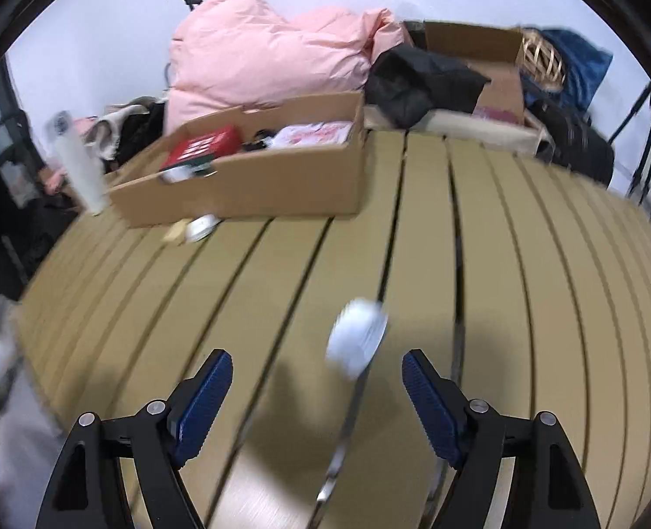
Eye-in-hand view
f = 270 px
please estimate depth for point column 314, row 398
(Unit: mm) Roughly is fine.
About 141mm
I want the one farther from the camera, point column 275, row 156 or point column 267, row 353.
Point column 275, row 156
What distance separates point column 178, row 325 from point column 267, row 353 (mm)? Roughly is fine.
About 82mm
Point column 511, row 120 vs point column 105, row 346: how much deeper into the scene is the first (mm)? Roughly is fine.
About 212mm
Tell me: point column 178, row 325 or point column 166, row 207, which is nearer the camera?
Point column 178, row 325
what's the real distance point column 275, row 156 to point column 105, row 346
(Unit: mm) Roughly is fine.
About 231mm
